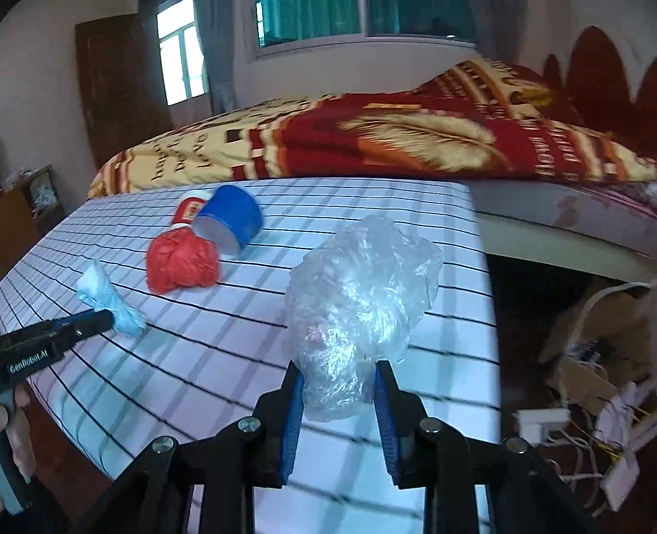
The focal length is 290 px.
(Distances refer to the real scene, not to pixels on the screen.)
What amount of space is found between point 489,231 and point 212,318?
55.3 centimetres

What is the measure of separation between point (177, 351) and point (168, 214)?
0.379m

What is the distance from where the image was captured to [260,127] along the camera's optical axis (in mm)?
597

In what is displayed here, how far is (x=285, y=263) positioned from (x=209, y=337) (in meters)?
0.117

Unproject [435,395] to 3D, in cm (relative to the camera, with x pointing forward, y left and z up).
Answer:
(16.5, -7.0, -8.2)

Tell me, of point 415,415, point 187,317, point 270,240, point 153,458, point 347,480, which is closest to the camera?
point 153,458

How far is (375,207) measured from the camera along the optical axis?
1.309 feet

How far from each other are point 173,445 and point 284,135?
0.599 meters

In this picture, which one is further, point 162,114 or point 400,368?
point 162,114

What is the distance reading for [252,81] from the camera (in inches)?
72.09

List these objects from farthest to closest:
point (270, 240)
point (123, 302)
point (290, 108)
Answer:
point (290, 108) → point (270, 240) → point (123, 302)

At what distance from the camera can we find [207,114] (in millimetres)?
2271

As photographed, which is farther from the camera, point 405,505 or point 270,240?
point 270,240

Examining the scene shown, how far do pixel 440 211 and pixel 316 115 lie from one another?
1.310 feet

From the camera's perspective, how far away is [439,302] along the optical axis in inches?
9.24

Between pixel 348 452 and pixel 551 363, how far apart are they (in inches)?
27.69

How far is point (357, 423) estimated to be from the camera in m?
0.158

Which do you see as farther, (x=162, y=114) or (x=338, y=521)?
(x=162, y=114)

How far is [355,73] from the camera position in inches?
64.45

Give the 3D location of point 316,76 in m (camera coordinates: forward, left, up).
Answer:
(1.714, 0.096, 1.347)

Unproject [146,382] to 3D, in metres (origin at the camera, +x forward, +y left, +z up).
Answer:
(0.195, 0.156, -0.093)

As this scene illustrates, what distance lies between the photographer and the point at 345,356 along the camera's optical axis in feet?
0.355

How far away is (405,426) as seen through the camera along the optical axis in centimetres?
7.5
